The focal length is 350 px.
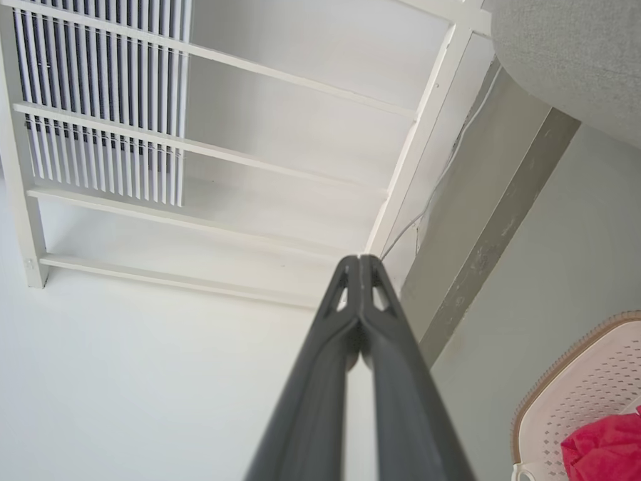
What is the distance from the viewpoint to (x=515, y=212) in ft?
2.191

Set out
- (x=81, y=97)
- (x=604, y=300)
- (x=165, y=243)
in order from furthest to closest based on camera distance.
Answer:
1. (x=165, y=243)
2. (x=81, y=97)
3. (x=604, y=300)

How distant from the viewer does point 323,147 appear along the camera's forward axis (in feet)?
3.249

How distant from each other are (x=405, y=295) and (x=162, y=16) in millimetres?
880

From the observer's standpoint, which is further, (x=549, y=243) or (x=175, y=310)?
(x=175, y=310)

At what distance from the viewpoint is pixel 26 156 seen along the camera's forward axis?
2.507 ft

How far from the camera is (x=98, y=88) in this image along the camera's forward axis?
72.0 cm

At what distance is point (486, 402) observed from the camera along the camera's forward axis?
27.12 inches

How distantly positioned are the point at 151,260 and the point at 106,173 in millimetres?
249

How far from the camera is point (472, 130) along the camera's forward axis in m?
0.816

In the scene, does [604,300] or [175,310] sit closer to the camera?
[604,300]

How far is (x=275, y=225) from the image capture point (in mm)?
1073

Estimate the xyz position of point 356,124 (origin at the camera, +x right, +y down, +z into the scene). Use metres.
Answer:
(0.102, -0.319, 0.952)

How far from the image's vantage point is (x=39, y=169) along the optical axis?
802 millimetres

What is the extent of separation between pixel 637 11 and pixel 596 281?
1.474ft

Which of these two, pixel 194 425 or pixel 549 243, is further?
pixel 194 425

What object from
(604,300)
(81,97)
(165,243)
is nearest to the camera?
(604,300)

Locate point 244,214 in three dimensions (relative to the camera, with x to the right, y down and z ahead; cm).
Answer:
(-22.0, -7.6, 104.1)

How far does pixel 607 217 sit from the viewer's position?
1.625 ft

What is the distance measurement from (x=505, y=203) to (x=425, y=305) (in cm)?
34.4

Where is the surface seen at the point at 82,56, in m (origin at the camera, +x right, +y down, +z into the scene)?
(-0.456, -0.354, 0.684)

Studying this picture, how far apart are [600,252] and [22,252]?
1192 mm

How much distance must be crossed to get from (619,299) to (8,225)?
4.323 feet
